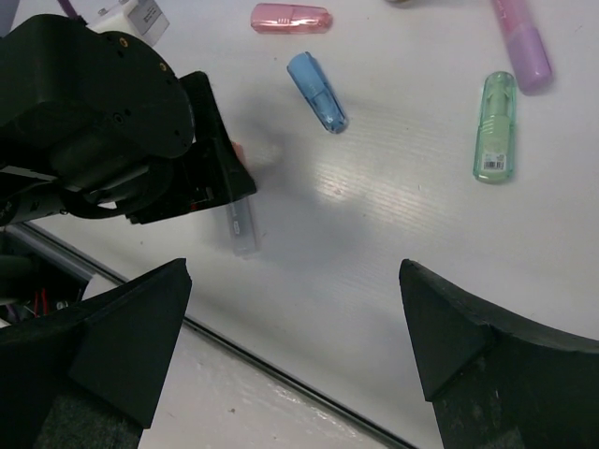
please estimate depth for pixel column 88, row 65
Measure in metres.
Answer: 0.133 m.
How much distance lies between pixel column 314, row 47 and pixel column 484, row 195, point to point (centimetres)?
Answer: 21.0 cm.
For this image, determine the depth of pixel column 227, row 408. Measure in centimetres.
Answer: 35.0 cm.
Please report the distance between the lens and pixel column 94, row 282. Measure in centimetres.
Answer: 43.5 cm.
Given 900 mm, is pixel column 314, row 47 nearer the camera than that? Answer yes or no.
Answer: Yes.
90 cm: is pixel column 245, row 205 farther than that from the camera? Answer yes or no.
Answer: No.
